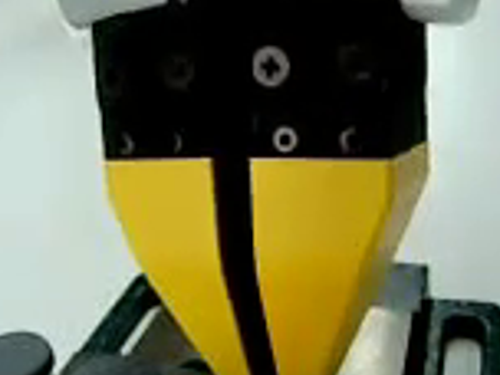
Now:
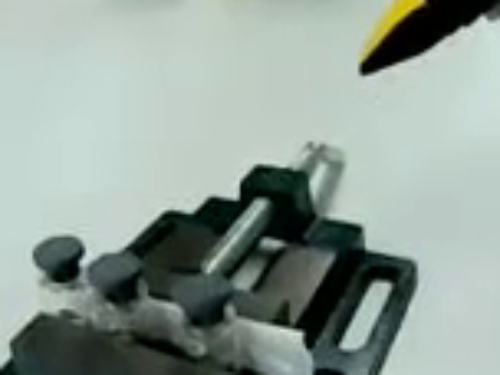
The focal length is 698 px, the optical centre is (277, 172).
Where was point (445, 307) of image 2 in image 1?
out of view
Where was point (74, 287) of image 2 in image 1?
out of view
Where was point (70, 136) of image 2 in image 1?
out of view
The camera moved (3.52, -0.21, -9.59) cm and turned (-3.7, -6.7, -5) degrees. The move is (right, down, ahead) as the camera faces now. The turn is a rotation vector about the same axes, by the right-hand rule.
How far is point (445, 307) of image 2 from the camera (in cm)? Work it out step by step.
In image 1: out of view, so can't triangulate
Estimated depth ≈ 30.1 cm
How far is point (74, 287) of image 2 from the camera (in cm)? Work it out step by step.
In image 1: out of view, so can't triangulate
Estimated depth ≈ 23.4 cm
